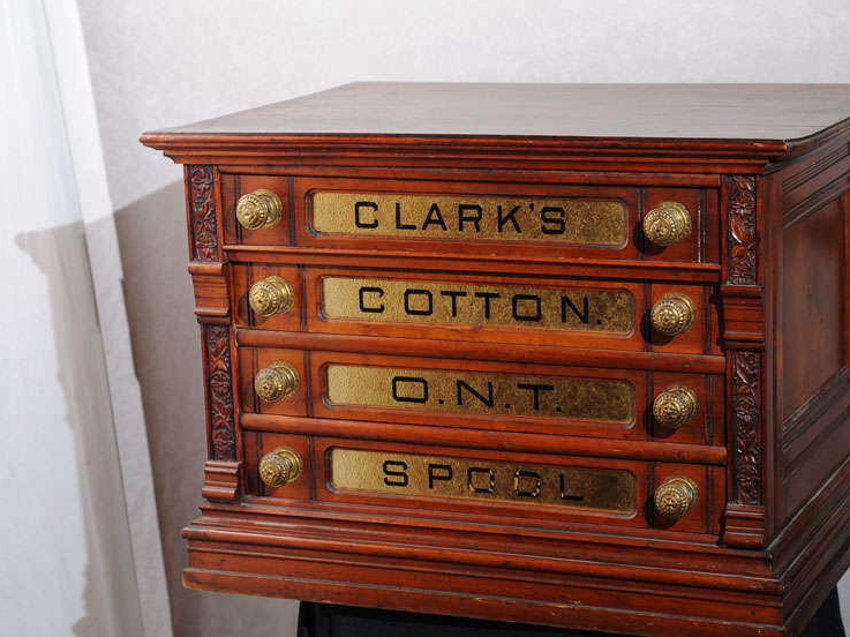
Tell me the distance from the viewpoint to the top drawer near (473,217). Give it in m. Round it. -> 2.0 m
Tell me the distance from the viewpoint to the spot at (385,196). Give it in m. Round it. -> 2.0 m
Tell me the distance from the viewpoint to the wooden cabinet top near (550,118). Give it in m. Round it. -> 2.1 m
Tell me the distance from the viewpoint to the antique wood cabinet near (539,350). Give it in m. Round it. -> 2.0 m
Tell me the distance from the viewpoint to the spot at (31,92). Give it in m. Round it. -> 2.7 m
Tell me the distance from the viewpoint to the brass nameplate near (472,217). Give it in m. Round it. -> 2.0 m
